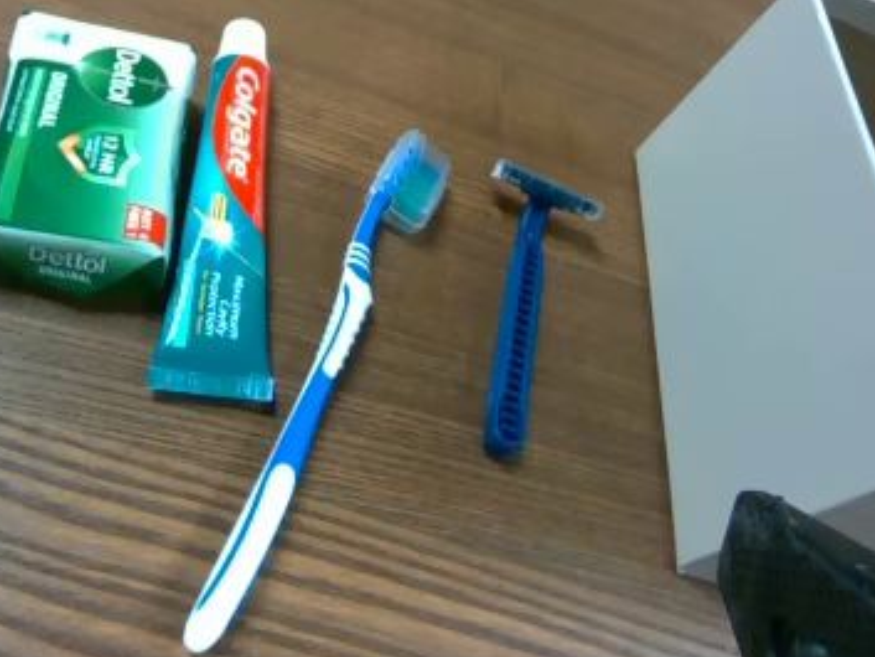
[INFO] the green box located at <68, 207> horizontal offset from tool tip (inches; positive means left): 3
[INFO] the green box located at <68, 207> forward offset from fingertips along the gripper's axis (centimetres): 13
